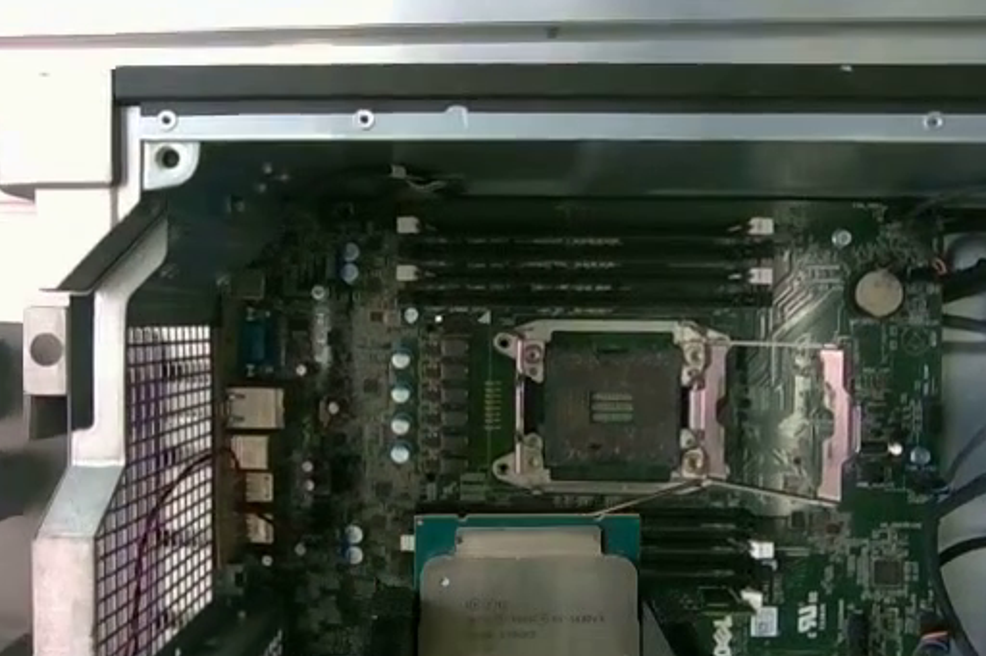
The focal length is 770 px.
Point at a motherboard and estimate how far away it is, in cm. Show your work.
Location: (709, 372)
Opposite edges: (225, 438), (938, 454)
Size in pixels = √((938 − 225)² + (454 − 438)²) = 713 px
Physical size ≈ 30.7 cm
Distance = focal length × physical size / size in pixels = 770 × 30.7 / 713 = 33.2 cm
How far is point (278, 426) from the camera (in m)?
0.315
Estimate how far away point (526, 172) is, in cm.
31.6
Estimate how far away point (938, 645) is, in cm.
31.5
